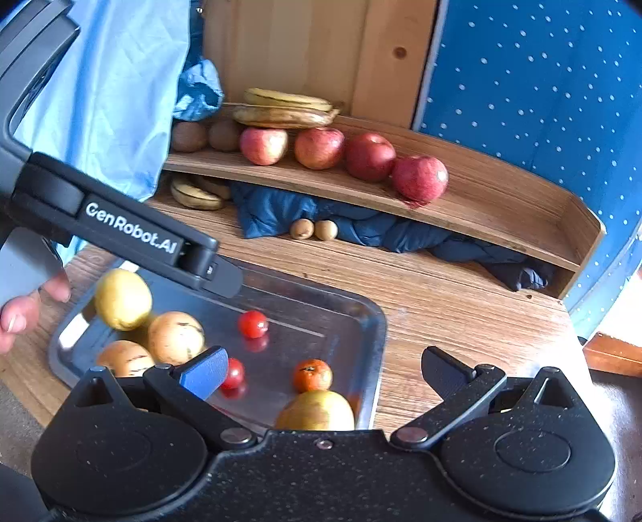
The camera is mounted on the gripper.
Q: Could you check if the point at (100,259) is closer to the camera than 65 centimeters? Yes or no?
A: yes
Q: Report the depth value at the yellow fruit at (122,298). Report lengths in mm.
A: Roughly 219 millimeters from the viewpoint.
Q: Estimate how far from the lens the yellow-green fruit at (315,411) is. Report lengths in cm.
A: Depth: 17.3 centimeters.
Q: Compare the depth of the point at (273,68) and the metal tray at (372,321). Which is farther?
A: the point at (273,68)
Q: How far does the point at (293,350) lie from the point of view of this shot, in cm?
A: The camera is 26.3 centimeters from the point at (293,350).
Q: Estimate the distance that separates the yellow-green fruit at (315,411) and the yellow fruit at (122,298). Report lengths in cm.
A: It comes to 18.8 centimeters.
